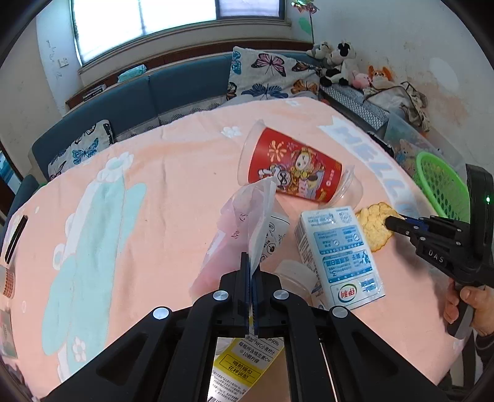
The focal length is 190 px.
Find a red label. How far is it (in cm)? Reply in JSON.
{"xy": [302, 170], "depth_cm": 19.8}
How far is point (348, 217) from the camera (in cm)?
17.8
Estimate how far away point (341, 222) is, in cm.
17.5
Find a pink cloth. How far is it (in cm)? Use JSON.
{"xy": [186, 161], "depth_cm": 30.0}
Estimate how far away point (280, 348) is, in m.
0.108
